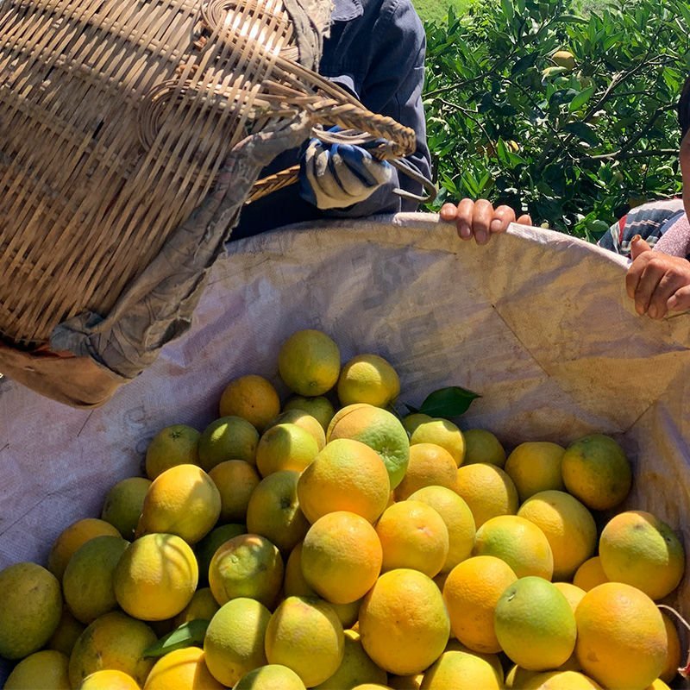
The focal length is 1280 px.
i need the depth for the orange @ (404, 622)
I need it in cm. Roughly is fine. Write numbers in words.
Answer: one hundred twelve centimetres
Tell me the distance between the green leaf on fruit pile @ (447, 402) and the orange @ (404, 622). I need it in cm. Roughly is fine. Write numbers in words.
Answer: thirty-six centimetres
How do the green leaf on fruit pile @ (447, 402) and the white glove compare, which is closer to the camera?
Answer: the white glove
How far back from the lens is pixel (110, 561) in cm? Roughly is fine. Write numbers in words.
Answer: one hundred twenty-two centimetres
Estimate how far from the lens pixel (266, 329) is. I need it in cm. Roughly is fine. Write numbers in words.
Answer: one hundred forty-six centimetres
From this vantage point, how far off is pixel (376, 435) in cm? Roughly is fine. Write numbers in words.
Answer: one hundred twenty-six centimetres
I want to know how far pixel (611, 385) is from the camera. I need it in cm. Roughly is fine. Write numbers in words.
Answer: one hundred thirty-five centimetres
